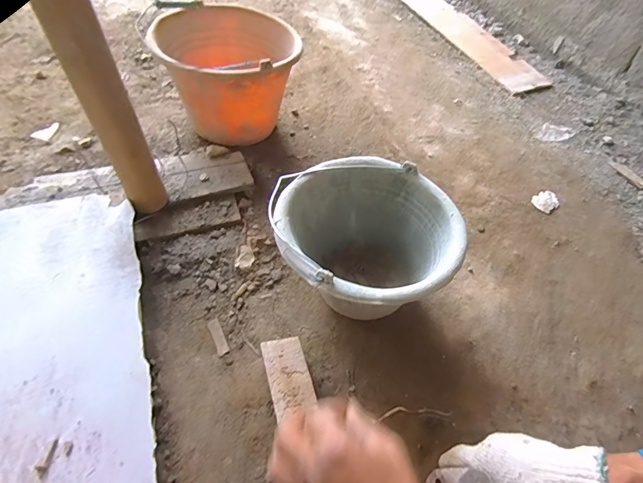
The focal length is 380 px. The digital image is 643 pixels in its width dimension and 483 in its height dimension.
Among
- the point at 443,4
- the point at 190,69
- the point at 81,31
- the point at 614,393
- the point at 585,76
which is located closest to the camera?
the point at 81,31

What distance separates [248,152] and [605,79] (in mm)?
1026

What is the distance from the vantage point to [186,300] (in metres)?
0.626

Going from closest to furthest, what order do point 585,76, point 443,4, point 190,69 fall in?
point 190,69 → point 585,76 → point 443,4

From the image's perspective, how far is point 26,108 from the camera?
943 mm

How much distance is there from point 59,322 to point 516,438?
60.9cm

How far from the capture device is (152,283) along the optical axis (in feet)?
2.105

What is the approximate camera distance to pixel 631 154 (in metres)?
0.913

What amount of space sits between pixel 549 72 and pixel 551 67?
3.9 cm

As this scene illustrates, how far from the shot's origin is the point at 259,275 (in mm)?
648

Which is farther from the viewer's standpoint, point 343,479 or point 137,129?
point 137,129

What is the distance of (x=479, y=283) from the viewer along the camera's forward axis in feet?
2.094

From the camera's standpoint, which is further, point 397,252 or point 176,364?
point 397,252

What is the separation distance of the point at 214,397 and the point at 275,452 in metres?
0.232

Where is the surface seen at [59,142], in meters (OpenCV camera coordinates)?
(-0.555, -0.211, 0.855)

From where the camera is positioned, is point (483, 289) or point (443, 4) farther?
point (443, 4)

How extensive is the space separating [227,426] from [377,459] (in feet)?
0.917

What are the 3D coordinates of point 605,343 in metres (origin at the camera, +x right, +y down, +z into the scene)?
(0.470, 0.168, 0.599)

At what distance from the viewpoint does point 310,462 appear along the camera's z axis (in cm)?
31.7

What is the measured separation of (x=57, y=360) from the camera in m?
0.531

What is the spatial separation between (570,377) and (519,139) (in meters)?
0.577

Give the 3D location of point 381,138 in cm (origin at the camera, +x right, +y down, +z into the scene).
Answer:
(13.8, -23.5, 86.5)

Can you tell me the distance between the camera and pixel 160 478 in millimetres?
471
